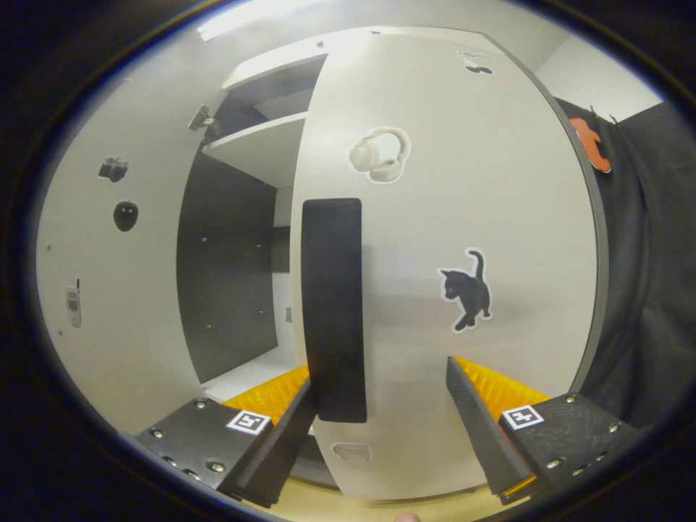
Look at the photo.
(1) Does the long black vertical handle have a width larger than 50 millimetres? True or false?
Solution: false
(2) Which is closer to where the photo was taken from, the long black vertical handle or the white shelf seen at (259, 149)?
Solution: the long black vertical handle
